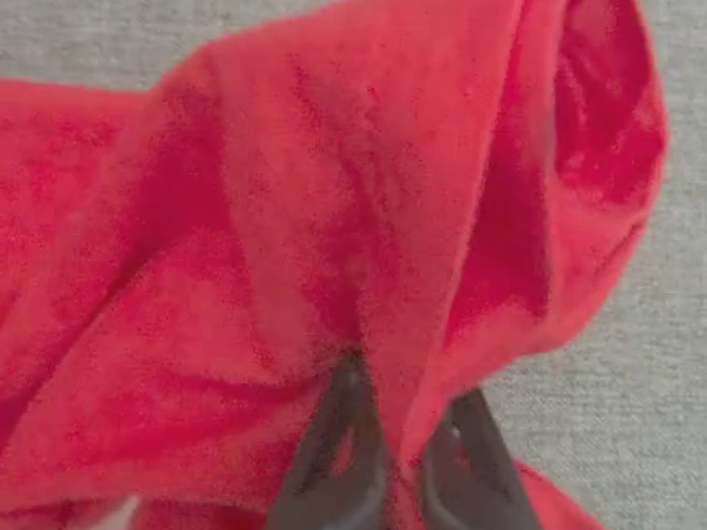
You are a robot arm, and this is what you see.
The surface at (451, 181) sits 0.09 m from the camera.
The surface at (524, 406) sits 0.14 m from the camera.
The surface at (322, 106) sits 0.09 m from the camera.
The surface at (195, 382) sits 0.10 m from the camera.
The surface at (694, 20) sits 0.16 m from the camera.
